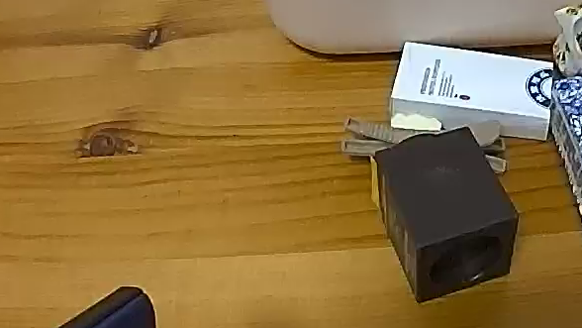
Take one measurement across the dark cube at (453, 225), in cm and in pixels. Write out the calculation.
Physical span ≈ 5.0 cm
Opposite edges: (413, 135), (478, 282)
Span in pixels = √((478 - 413)² + (282 - 135)²) = 161 px
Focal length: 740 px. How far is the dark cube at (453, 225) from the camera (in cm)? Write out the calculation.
Distance from the camera = focal length · physical span / span in pixels = 740 · 5.0 / 161 = 23.0 cm
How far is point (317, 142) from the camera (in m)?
0.28
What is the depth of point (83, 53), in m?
0.32
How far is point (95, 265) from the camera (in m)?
0.24
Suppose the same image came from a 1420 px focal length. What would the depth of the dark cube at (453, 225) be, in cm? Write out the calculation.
Distance from the camera = focal length · physical span / span in pixels = 1420 · 5.0 / 161 = 44.1 cm
